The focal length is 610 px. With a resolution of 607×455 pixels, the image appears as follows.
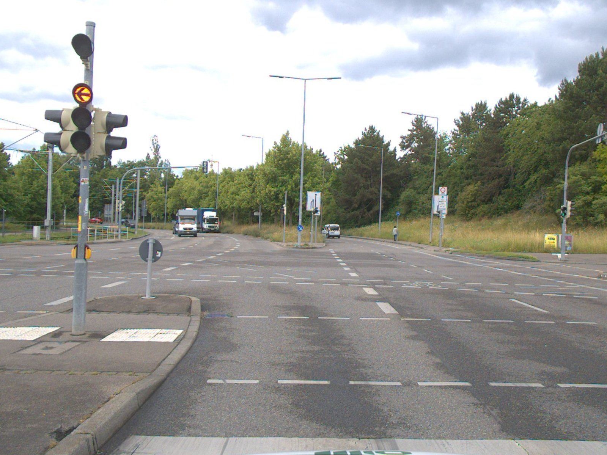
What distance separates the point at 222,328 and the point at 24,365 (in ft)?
10.0

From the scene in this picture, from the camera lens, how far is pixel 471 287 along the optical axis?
50.9ft

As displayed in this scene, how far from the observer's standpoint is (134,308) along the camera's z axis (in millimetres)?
10432

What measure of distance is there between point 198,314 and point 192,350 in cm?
263

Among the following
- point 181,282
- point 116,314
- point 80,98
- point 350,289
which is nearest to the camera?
point 80,98

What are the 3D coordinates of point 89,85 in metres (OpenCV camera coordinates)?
(-2.75, -1.74, 8.00)

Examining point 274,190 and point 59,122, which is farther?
point 274,190

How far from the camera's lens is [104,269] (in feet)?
65.3

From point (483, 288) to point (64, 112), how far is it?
437 inches

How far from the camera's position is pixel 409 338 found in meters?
8.39

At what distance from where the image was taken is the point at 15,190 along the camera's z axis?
7163 cm

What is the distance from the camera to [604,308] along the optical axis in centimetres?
1167

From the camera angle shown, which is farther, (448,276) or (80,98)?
(448,276)

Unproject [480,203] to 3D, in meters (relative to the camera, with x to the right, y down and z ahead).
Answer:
(20.62, -2.71, 70.52)

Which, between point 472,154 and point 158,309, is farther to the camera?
point 472,154

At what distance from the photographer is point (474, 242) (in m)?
45.7

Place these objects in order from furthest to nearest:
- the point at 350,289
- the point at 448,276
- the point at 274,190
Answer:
the point at 274,190 > the point at 448,276 > the point at 350,289

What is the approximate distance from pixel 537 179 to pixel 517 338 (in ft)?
183

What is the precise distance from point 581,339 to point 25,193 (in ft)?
258

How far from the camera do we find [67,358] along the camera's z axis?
681 cm

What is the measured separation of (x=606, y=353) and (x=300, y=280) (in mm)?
10244

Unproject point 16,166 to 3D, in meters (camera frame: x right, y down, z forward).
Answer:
(-36.19, -7.41, 79.15)

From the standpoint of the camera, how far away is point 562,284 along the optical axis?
55.8 feet
